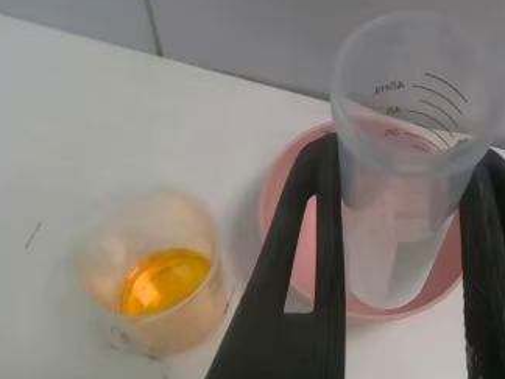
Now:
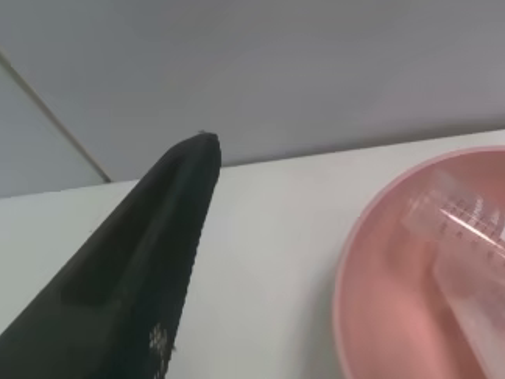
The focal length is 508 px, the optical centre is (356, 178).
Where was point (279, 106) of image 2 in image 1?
[291, 51]
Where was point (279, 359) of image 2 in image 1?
[225, 203]
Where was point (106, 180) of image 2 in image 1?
[159, 53]
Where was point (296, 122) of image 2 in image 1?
[298, 66]
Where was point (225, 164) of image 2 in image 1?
[241, 76]
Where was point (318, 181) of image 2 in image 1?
[297, 111]
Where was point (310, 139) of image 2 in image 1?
[303, 82]
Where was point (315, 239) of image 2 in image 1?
[279, 145]
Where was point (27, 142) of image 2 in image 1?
[122, 6]
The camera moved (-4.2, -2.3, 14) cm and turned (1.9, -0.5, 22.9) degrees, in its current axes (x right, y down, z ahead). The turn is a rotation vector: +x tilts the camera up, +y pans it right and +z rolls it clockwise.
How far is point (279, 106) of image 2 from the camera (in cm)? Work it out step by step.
Match in image 1: (291, 51)
Lens distortion: small
With the camera's turn undone = (291, 51) rotated by (-1.9, 0.5, -22.9) degrees = (255, 103)
Parallax in x = 255 - 279 = -24 px
Pixels from centre = 255 - 356 = -101 px
Depth = (focal length * move right - pixels from centre * move ahead) / parallax = (508 * (-4.2) - (-101) * 14) / (-24) = (-2133.6 - (-1414)) / (-24) = -719.6 / (-24) = 30.0 cm
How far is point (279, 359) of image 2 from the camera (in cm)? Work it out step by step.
Match in image 1: (225, 203)
Lens distortion: small
With the camera's turn undone = (225, 203) rotated by (-1.9, 0.5, -22.9) degrees = (253, 268)
Parallax in y = 268 - 359 = -91 px
Pixels from centre = 268 - 178 = 90 px
Depth = (focal length * move down - pixels from centre * move ahead) / parallax = (508 * (-2.3) - 90 * 14) / (-91) = (-1168.4 - 1260) / (-91) = -2428.4 / (-91) = 26.7 cm
